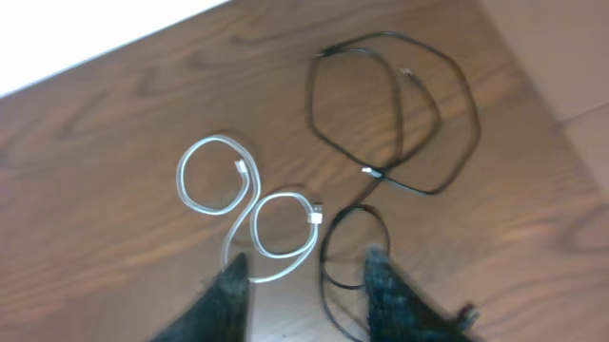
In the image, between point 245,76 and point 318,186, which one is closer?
point 318,186

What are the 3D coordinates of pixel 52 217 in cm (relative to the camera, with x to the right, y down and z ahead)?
(-37.2, 7.1, 45.6)

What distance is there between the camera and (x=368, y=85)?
47.6 centimetres

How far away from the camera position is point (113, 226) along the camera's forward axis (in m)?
0.450

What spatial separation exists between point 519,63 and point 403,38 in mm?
180

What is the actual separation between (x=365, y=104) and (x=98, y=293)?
1.560 feet

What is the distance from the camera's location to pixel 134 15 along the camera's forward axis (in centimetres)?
46.7

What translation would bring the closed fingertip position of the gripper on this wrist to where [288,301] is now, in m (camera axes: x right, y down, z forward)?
(-0.017, 0.146, 0.327)

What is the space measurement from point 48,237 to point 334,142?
447 mm

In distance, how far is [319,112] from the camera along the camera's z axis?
47.1 centimetres

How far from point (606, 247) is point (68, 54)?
32.86 inches

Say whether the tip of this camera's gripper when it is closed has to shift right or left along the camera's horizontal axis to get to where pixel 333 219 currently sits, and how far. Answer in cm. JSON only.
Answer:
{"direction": "right", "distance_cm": 4.5}

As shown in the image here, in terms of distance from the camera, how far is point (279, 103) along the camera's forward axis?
47.6cm

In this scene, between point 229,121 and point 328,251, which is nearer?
point 328,251

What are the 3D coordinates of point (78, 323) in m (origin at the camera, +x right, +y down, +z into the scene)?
(-0.312, 0.215, 0.427)

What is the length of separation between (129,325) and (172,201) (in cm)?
17.8

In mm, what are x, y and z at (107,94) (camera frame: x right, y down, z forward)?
(-311, -120, 490)

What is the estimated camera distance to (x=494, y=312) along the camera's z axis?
0.410 metres

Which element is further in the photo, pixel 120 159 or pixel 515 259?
pixel 120 159

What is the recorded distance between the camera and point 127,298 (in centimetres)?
43.1

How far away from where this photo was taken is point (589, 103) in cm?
40.2

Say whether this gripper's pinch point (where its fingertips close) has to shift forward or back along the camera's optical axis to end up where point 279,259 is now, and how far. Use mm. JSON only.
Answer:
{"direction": "forward", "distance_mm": 338}

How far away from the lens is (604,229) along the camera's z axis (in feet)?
1.390

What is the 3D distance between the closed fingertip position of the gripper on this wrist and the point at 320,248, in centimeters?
34.8

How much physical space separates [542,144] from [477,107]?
0.350 ft
